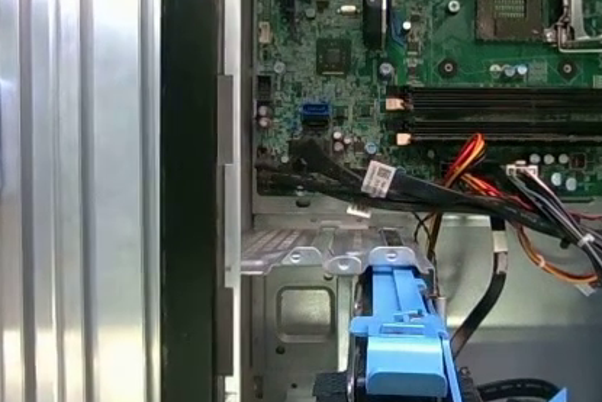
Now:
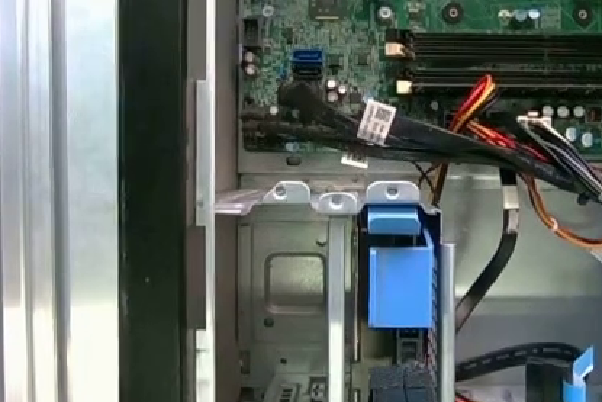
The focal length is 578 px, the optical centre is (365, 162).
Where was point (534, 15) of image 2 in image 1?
[522, 70]
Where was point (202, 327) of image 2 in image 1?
[230, 373]
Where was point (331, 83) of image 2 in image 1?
[337, 134]
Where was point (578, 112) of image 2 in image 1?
[562, 159]
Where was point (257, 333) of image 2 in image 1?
[270, 360]
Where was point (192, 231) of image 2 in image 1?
[221, 292]
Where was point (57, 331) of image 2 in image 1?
[85, 358]
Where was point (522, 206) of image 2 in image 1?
[511, 246]
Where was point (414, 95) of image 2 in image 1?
[412, 144]
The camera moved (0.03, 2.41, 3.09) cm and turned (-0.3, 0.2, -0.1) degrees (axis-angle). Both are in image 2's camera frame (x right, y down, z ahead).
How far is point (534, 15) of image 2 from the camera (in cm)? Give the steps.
Same point in image 1: (522, 70)
Lens distortion: small
Without the rotation = (522, 70) rotated by (0.3, -0.2, 0.1) degrees = (520, 67)
Shift in y = 67 - 15 = 52 px
Pixels from centre = 67 - 162 = -95 px
Depth = (focal length * move down - pixels from centre * move ahead) / shift = (578 * 2.41 - (-95) * 3.09) / 52 = (1392.98 - (-293.55)) / 52 = 1686.53 / 52 = 32.4 cm
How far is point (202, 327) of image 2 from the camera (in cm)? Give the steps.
Same point in image 1: (230, 373)
Lens distortion: small
Without the rotation = (230, 373) rotated by (0.3, -0.2, 0.1) degrees = (228, 370)
Shift in y = 370 - 327 = 43 px
Pixels from centre = 370 - 162 = 208 px
Depth = (focal length * move down - pixels from centre * move ahead) / shift = (578 * 2.41 - 208 * 3.09) / 43 = (1392.98 - 642.72) / 43 = 750.26 / 43 = 17.4 cm
